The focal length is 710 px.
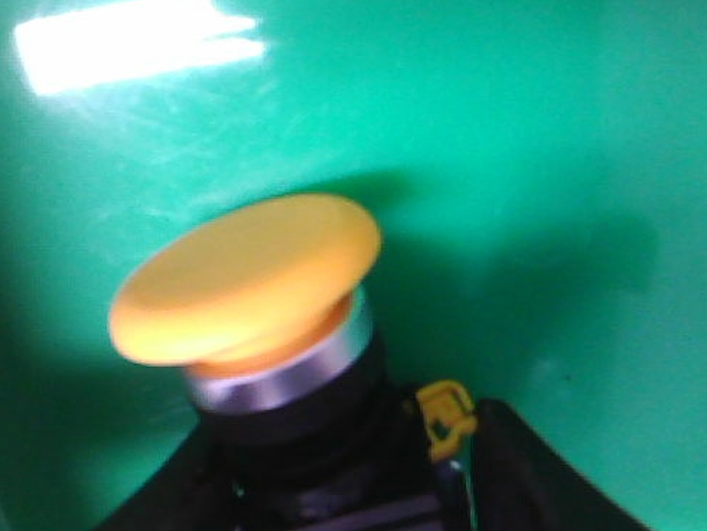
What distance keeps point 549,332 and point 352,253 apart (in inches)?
1.98

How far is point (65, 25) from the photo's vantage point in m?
0.107

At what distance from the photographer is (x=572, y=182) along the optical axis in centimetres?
11.8

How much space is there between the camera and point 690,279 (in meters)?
0.125

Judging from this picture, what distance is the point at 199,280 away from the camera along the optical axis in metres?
0.092

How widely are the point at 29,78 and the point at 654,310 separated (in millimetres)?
110

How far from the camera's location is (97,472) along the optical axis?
0.135 metres

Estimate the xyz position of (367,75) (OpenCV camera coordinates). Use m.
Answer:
(0.002, -0.029, 0.110)

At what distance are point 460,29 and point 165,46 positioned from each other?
0.045 metres

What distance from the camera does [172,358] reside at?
90 mm

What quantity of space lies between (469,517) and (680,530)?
61 mm

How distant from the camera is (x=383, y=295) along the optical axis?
124 millimetres

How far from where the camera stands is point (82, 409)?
0.130m

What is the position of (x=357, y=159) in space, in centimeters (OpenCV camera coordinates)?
(0.1, -1.7, 11.5)

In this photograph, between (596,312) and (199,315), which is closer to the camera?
(199,315)

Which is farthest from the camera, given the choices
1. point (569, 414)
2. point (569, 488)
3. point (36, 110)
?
point (569, 414)

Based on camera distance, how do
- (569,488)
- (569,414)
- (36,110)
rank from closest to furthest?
(569,488)
(36,110)
(569,414)

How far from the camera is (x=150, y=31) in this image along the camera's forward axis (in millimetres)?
107

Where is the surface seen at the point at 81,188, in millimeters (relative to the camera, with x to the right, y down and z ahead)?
(-44, -12, 115)

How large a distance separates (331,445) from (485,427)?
0.077 ft

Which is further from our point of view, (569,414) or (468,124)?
(569,414)
